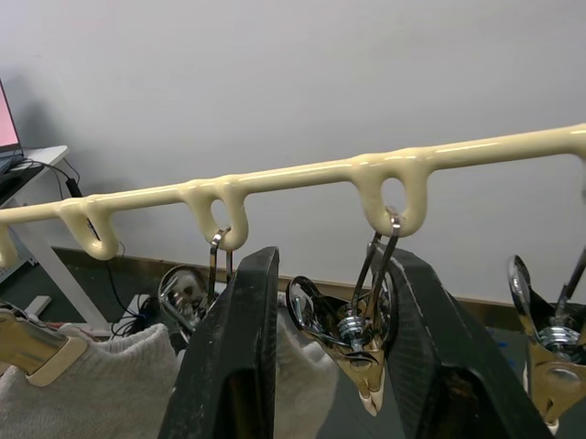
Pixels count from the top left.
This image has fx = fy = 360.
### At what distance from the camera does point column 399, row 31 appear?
26.7 in

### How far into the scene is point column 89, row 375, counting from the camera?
5.7 in

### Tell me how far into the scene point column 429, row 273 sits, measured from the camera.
3.1 in

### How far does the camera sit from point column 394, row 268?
3.3 in

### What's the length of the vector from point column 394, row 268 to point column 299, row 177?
1.3 in

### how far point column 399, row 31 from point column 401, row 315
28.7 in

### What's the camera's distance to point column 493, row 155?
3.2 in

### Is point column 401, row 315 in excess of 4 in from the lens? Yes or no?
No

